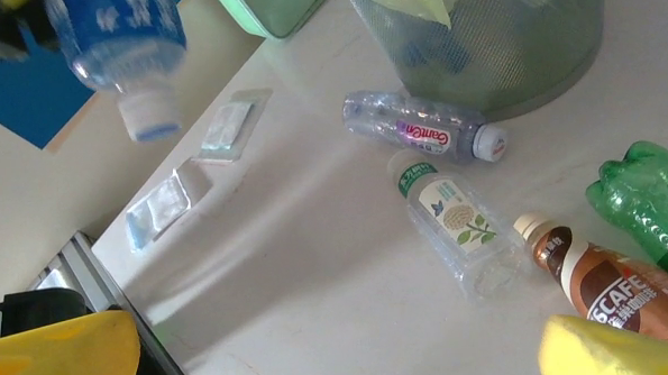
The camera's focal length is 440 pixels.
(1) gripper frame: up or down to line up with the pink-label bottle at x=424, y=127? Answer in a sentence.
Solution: In gripper coordinates, pointing straight at the pink-label bottle at x=424, y=127 requires the gripper to move down.
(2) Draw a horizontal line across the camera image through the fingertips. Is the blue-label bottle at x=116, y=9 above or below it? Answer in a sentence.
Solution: In the camera image, the blue-label bottle at x=116, y=9 is above the fingertips.
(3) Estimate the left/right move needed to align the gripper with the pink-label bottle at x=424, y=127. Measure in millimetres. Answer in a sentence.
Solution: The TCP must translate sideways to align with the pink-label bottle at x=424, y=127, by 84 mm to the right.
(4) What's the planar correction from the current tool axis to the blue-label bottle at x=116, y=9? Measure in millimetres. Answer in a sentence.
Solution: In the tool frame, pointing the fingers straight at the blue-label bottle at x=116, y=9 calls for a shift of 114 mm to the left and 48 mm up.
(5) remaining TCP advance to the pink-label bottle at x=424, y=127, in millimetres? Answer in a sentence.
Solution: Along the gripper's pointing direction, the pink-label bottle at x=424, y=127 lies ahead of the fingertips by 333 mm.
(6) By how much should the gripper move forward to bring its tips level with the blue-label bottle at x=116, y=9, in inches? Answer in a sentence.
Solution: The forward offset of the blue-label bottle at x=116, y=9 from the gripper's fingertips along the approach axis is 6.7 in.
